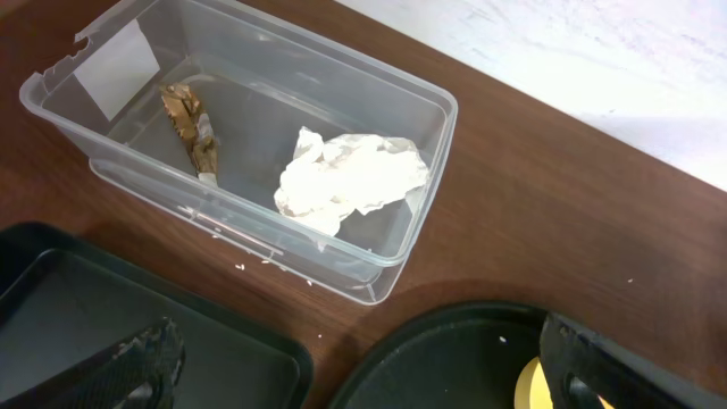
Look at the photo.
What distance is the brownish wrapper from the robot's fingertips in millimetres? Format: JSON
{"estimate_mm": 367}
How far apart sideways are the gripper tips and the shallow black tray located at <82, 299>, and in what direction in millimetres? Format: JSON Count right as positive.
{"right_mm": -239}
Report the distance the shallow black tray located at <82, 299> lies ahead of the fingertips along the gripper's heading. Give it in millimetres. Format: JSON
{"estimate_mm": 171}
